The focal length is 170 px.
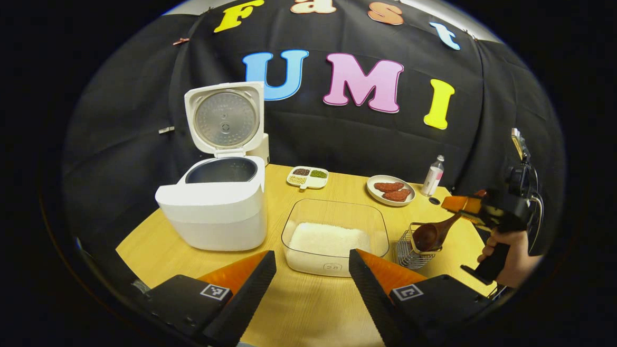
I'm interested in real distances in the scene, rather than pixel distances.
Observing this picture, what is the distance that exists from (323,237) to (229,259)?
0.236 metres

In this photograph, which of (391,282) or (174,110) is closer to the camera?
(391,282)

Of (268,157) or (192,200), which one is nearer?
(192,200)

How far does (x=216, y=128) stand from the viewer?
0.447 m

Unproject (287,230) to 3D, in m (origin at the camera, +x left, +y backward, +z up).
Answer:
(0.044, -0.339, -0.136)

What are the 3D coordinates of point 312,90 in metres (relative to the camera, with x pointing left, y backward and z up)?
(-0.016, -0.676, 0.427)

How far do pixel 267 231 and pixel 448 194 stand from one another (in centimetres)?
81.5

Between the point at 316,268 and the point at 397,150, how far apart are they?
701 mm

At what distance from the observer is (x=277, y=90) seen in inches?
27.25

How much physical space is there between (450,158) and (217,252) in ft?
3.671

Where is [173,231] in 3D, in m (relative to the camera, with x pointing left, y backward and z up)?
(0.409, -0.358, -0.194)

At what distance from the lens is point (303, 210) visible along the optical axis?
0.398 m

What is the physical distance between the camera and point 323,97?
685 mm

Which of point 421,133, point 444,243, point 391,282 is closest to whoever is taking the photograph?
point 391,282

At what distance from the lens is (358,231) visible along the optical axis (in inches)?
15.90

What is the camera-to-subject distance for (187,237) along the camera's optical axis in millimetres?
279

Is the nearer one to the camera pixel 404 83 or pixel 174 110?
pixel 404 83

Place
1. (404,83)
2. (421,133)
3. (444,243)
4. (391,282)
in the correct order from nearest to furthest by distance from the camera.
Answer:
1. (391,282)
2. (444,243)
3. (404,83)
4. (421,133)

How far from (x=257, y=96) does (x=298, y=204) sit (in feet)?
1.132

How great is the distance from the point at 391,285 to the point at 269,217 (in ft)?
1.437

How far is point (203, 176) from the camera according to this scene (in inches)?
17.18

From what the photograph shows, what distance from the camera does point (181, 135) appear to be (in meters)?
0.777

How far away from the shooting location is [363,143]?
751 mm
